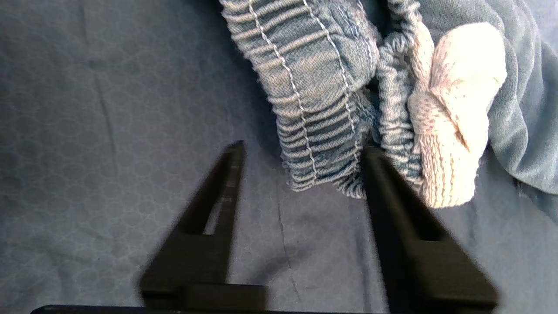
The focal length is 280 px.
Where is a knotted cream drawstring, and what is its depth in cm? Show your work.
Pixel: (453, 117)
Opposite edges: (456, 205), (457, 26)
Span in pixels = sqrt((457 - 456)**2 + (205 - 26)**2) = 179 px
Actual span ~ 8.2 cm
Distance = focal length * actual span / span in pixels = 280 * 8.2 / 179 = 12.8 cm
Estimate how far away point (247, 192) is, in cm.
14.3
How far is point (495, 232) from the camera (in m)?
0.250
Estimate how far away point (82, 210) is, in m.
0.113
